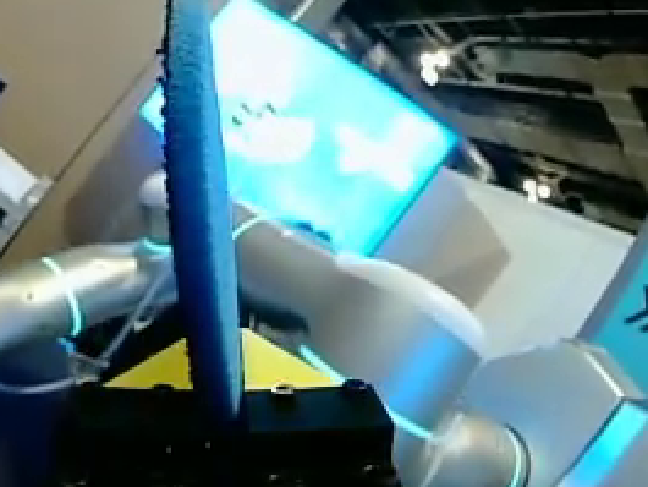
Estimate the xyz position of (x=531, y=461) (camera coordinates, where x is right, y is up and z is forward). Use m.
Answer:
(0.222, -0.234, 0.479)

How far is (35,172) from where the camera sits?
79.01 inches

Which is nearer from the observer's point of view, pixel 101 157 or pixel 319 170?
pixel 319 170

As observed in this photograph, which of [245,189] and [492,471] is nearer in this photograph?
[492,471]

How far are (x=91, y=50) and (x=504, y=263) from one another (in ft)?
8.449

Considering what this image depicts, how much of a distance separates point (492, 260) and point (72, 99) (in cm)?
243.2

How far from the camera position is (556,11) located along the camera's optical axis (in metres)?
5.538

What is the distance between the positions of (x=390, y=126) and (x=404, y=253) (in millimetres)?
1016

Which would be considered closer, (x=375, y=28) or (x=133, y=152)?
(x=133, y=152)

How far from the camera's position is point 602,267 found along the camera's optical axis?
2631 mm

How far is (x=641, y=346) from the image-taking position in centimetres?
191.0

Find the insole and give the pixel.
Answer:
(196, 170)

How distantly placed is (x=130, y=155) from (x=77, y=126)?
296 mm

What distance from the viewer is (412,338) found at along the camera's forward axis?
0.343 metres

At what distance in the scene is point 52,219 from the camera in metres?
2.041

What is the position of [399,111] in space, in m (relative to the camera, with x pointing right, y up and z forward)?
(0.270, 0.445, 1.741)

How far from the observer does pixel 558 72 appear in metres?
6.533

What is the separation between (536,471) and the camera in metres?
0.468
